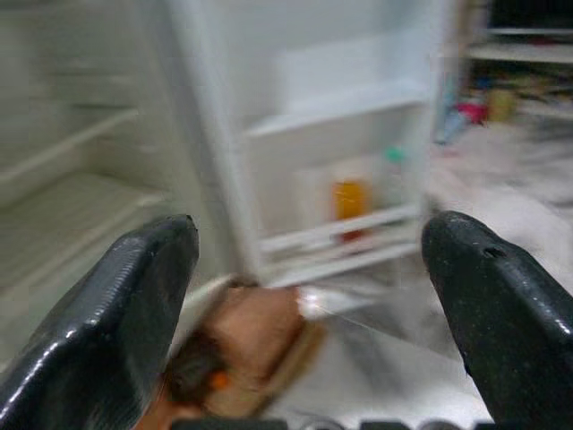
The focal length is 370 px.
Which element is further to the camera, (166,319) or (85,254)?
(85,254)

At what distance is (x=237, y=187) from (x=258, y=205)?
2.97 inches

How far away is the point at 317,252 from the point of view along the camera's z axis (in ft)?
2.473

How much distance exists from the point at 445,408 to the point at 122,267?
3.015 feet

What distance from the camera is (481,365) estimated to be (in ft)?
0.249

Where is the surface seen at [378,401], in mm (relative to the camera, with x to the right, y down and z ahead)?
(206, 424, 824)

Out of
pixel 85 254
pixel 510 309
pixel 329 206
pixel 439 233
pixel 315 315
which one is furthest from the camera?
pixel 315 315

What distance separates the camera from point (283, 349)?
2.912 ft

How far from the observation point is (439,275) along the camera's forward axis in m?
0.094

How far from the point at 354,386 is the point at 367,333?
0.472ft

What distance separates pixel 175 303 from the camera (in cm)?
8.6

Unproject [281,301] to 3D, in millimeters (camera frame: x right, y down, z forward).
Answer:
(-14, 201, 844)

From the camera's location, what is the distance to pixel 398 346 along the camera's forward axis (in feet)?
2.999

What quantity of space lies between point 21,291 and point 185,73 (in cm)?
40.3

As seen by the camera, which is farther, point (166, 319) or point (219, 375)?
point (219, 375)

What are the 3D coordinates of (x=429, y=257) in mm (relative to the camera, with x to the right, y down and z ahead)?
(39, 12, 100)

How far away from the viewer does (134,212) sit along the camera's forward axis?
691mm

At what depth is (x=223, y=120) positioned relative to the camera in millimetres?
528

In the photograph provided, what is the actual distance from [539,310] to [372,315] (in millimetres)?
986

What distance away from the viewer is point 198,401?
2.829 ft

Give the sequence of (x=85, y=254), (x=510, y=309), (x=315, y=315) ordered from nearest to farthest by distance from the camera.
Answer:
(x=510, y=309) < (x=85, y=254) < (x=315, y=315)

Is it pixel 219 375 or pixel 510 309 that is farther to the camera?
pixel 219 375

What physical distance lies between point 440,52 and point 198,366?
0.848 meters
